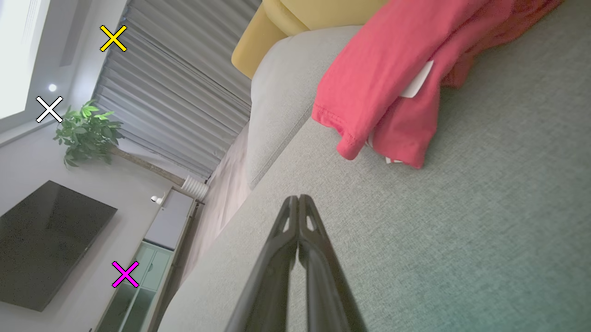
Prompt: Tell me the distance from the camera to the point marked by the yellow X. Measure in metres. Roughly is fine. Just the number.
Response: 2.9

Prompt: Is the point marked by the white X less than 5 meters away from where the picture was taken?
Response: yes

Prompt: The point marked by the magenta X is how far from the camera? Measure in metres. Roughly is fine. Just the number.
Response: 1.9

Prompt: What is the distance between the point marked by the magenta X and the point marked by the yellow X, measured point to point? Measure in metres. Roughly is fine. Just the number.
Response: 3.0

